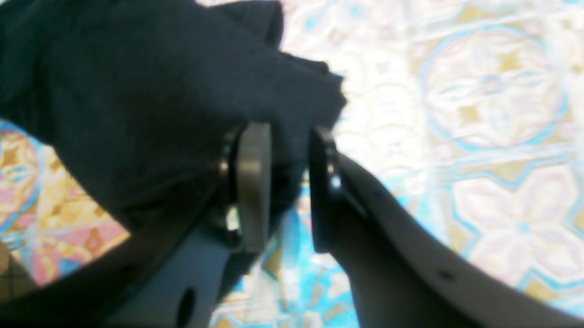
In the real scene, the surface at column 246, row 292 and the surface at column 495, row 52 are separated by 22 cm, point to point.
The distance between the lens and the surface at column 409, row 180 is 18 cm.
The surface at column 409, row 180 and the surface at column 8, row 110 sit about 28 cm from each other.
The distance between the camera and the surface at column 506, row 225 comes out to 17 cm.
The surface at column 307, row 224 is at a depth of 19 cm.
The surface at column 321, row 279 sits 18 cm from the camera.
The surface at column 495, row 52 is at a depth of 19 cm.
